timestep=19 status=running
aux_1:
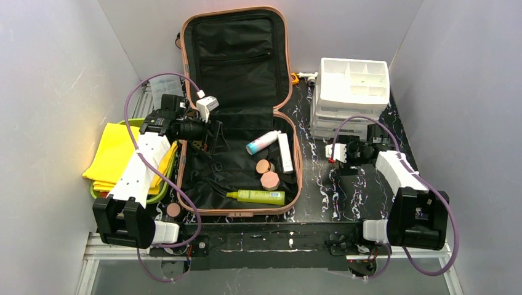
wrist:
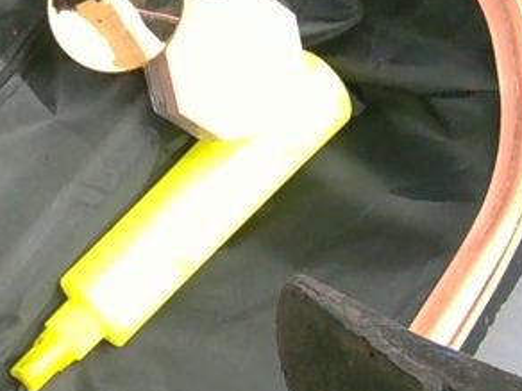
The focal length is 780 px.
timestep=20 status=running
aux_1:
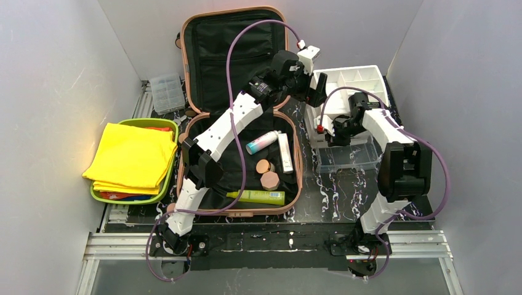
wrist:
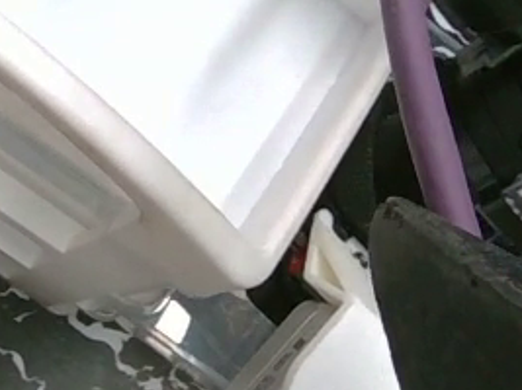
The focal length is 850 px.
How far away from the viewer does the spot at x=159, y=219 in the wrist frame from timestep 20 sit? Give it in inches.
8 in
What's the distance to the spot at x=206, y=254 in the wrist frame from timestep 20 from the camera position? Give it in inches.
8 in
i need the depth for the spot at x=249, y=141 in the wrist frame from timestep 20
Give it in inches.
9 in
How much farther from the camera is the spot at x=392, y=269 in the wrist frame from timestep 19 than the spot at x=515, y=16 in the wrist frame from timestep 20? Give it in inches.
6 in
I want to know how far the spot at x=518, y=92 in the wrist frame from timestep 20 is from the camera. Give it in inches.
9 in
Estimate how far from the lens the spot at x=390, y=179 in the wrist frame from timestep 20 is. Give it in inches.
10 in
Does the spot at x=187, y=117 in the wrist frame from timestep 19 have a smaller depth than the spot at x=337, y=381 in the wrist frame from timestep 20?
No
